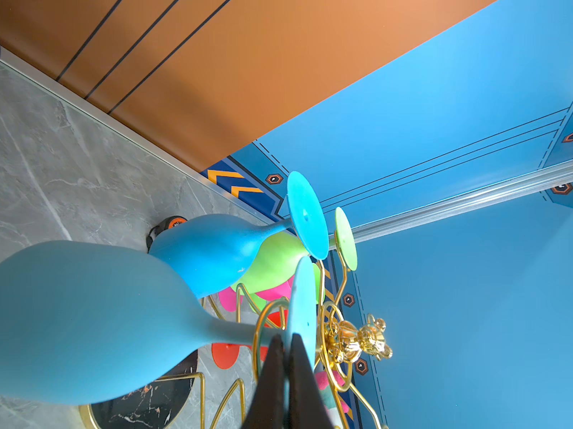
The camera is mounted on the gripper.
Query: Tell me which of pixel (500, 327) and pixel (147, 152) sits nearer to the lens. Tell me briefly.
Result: Going with pixel (147, 152).
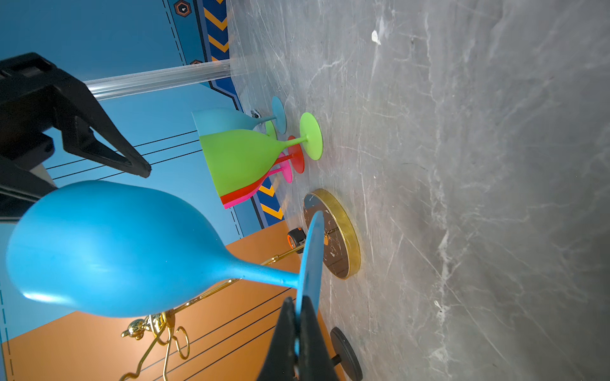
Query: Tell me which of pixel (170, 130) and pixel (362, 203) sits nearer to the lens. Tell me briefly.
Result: Going with pixel (362, 203).
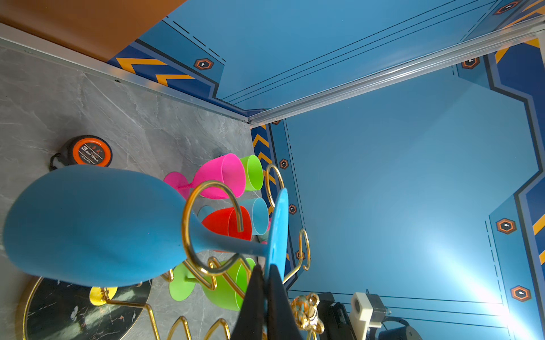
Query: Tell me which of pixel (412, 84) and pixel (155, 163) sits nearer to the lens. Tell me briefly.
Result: Going with pixel (155, 163).
